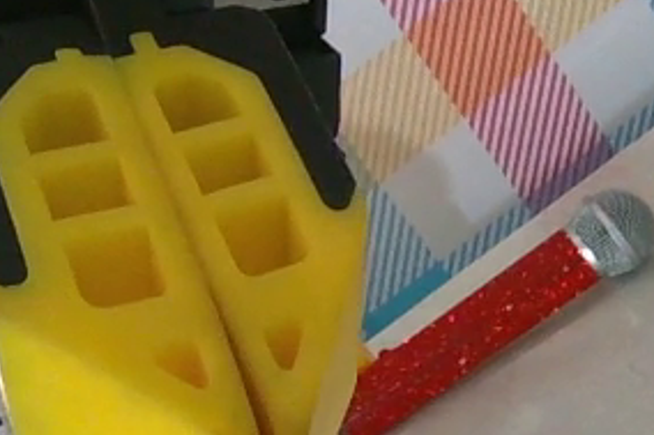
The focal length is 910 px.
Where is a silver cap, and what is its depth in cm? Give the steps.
Location: (613, 229)
Endpoints: (587, 203), (644, 259)
Size in pixels = √((644 − 587)² + (259 − 203)²) = 80 px
Physical size ≈ 4.6 cm
Depth = focal length × physical size / size in pixels = 910 × 4.6 / 80 = 52.3 cm
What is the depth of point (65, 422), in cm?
10.6
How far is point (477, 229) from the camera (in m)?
0.768
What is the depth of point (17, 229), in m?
0.107
